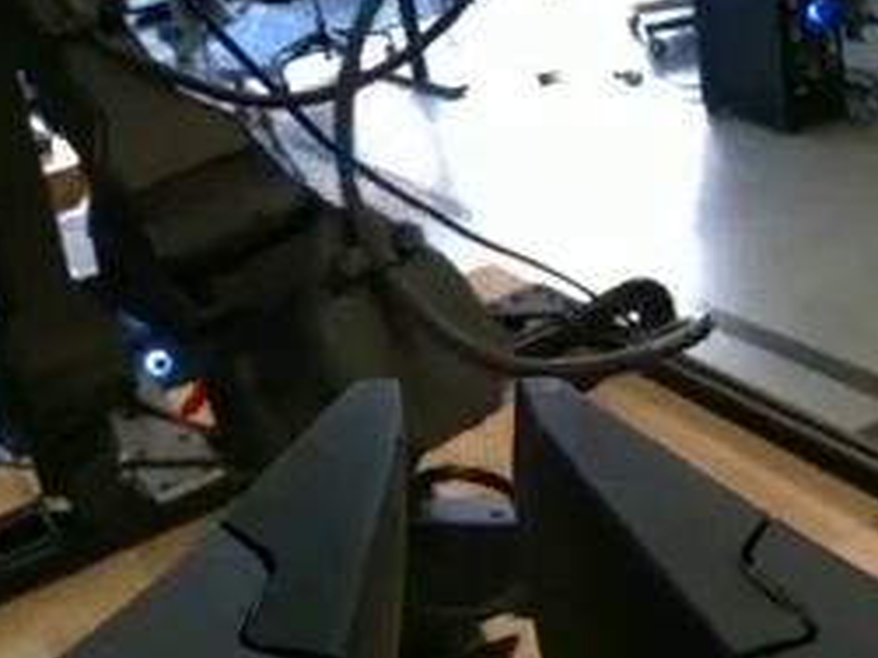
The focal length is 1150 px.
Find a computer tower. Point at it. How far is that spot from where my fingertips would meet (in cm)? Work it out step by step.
Where the fingertips would meet: at (478, 436), depth ≈ 10.9 cm
Computer tower: at (767, 5), depth ≈ 344.7 cm
Forward = object depth − fingertip depth = 344.7 − 10.9 = 333.8 cm
Right of the fingertips ≈ 120.1 cm
Down from the fingertips ≈ -73.3 cm
Total distance = √(forward² + right² + down²) = √(333.8² + 120.1² + (-73.3)²) = 362.2 cm
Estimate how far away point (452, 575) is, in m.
0.39
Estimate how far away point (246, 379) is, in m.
0.38
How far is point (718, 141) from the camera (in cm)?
361.5
